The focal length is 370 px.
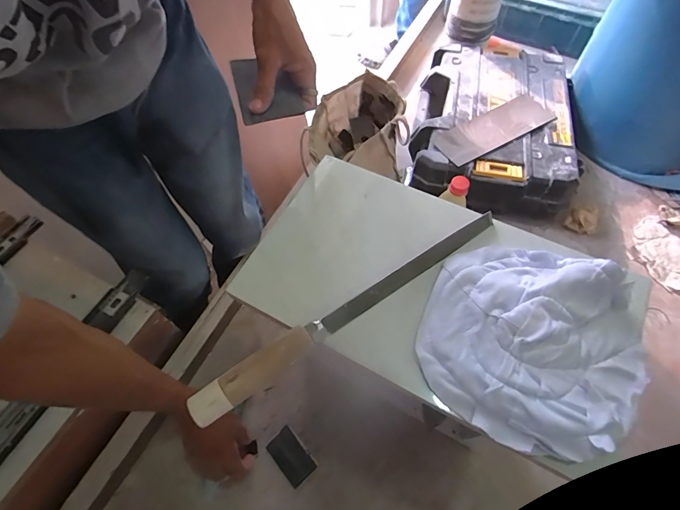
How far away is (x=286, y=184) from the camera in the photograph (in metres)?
1.156

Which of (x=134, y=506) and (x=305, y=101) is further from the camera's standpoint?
(x=134, y=506)

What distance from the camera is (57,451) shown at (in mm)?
498

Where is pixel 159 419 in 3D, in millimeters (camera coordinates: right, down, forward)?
(-276, 253, 566)

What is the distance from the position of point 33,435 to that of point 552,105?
1.067 metres

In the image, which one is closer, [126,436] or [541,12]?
[126,436]

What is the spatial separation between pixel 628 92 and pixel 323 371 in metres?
1.033

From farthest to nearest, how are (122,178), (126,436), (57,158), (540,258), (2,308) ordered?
(126,436) → (122,178) → (57,158) → (540,258) → (2,308)

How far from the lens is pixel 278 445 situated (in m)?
0.578

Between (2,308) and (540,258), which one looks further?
(540,258)

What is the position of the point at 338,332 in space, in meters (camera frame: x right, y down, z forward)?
(-0.001, 0.069, 0.329)

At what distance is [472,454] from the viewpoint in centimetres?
57.3

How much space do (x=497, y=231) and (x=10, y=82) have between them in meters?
0.509

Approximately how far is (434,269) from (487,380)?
109 millimetres

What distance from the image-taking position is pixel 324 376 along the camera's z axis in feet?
2.001

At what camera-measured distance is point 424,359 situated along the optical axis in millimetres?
309

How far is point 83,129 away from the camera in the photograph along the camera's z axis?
424 millimetres

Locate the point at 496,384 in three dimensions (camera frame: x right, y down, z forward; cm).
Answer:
(12.3, 10.2, 28.9)

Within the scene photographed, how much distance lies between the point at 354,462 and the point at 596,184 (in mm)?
803

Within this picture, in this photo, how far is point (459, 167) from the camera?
2.326 ft

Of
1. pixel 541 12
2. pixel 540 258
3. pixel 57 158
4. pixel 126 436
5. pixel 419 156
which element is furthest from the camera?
pixel 541 12

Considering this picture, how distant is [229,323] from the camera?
2.206ft

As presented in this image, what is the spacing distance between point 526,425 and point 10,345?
397 millimetres
